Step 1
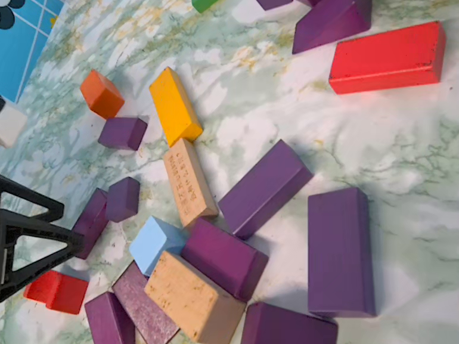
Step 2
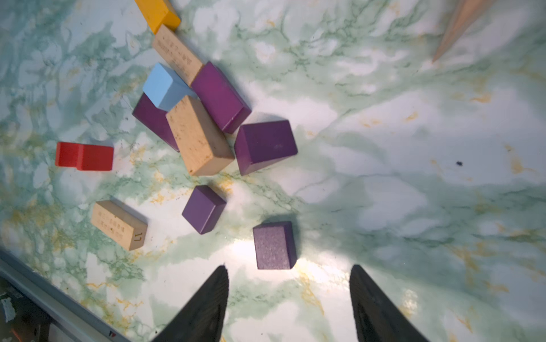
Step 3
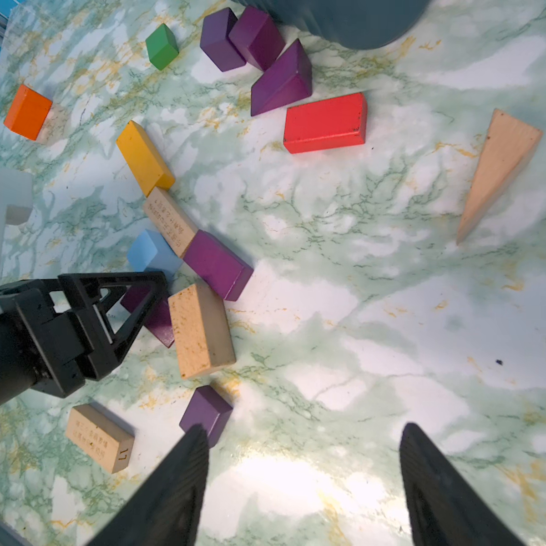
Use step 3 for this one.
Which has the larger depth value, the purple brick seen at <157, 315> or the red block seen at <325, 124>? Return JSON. {"value": "purple brick"}
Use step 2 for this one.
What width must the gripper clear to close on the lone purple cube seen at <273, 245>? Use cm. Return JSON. {"value_cm": 3.2}
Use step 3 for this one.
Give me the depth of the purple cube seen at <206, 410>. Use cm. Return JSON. {"value_cm": 22.0}
